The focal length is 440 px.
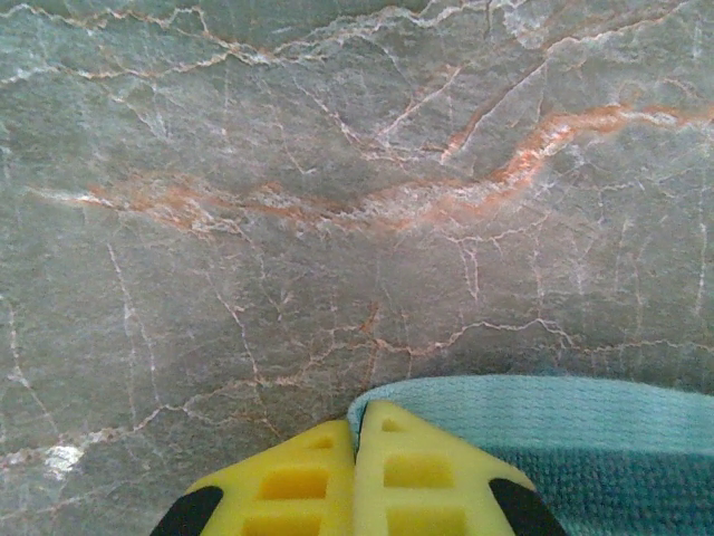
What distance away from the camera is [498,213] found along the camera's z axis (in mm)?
95

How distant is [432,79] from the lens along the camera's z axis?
9.0cm

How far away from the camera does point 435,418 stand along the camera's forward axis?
0.092 metres

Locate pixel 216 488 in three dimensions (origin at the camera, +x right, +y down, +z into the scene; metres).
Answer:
(-0.019, 0.030, 0.060)

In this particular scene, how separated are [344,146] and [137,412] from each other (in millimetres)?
69

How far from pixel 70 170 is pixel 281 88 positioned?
0.142 ft

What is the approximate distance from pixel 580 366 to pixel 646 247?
3.1 centimetres

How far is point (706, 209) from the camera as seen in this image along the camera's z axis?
101mm

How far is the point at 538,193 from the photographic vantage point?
0.095 m

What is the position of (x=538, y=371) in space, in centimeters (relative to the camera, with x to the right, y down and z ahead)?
(4.3, 2.3, 10.0)

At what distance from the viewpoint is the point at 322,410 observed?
95mm

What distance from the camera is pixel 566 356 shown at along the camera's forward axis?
10.1 centimetres

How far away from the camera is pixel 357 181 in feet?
0.296

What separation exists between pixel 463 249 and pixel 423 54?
0.135 feet

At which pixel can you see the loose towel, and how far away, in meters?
(558,447), 0.090 meters

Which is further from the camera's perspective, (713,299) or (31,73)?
(713,299)
